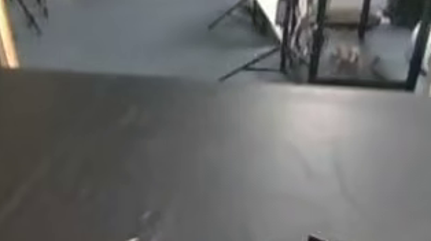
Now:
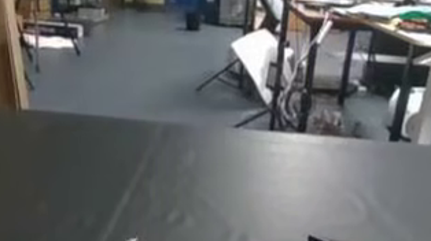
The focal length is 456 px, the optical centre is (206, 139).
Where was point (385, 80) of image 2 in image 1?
[410, 10]
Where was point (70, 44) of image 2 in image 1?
out of view
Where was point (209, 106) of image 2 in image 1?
[221, 45]
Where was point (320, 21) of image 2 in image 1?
out of view
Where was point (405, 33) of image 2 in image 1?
out of view
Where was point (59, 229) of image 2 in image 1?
out of view
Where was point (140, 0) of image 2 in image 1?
out of view
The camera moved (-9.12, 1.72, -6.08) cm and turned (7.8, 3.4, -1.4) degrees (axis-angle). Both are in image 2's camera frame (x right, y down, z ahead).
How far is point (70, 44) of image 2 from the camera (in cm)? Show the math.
In image 1: out of view, so can't triangulate
Depth by eye: about 451.6 cm
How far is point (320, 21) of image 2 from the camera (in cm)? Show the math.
In image 1: out of view, so can't triangulate
Depth by eye: about 208.2 cm
